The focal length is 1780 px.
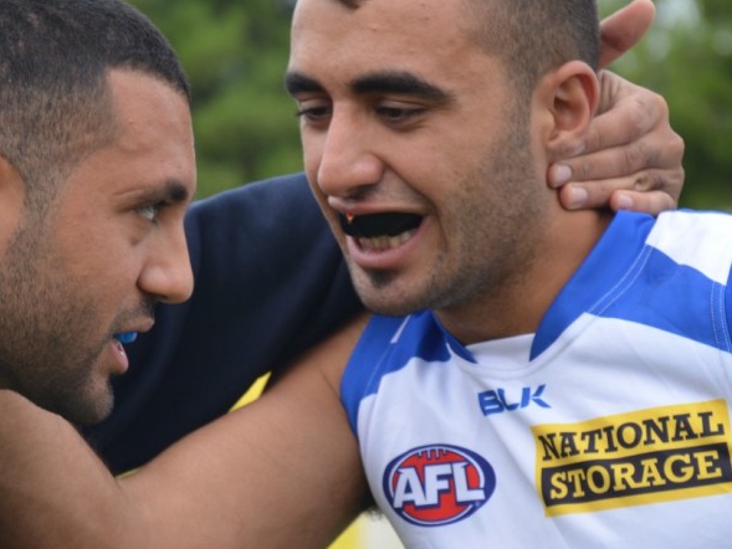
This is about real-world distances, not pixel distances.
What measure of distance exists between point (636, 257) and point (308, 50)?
0.72 metres

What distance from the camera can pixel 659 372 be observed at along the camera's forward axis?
318cm

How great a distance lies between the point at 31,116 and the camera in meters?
2.94

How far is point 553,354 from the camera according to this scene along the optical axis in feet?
10.9

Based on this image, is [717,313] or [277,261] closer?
[717,313]

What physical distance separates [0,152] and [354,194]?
682mm

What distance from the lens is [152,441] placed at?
12.1 ft

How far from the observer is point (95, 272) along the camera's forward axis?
300cm

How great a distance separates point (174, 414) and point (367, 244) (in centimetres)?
64

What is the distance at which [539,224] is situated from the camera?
132 inches

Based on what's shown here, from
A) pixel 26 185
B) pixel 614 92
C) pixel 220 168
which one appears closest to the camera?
pixel 26 185

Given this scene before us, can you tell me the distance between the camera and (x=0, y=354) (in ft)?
9.77

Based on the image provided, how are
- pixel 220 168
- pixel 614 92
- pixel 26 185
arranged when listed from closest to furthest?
pixel 26 185
pixel 614 92
pixel 220 168

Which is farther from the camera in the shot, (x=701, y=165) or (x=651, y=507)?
(x=701, y=165)

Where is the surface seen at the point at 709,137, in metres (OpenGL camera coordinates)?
(7.30, 2.92, -38.17)

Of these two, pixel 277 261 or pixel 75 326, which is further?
pixel 277 261

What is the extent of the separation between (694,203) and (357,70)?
36.0m

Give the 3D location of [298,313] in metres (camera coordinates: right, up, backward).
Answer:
(-0.14, -0.08, -3.73)

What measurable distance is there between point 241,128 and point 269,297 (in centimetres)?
2922

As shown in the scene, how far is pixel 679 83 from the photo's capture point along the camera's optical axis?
126ft

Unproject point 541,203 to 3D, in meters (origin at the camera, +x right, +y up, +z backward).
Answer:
(0.33, 0.13, -3.35)

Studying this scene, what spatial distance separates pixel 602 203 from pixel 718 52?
36.6 metres

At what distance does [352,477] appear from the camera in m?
3.66
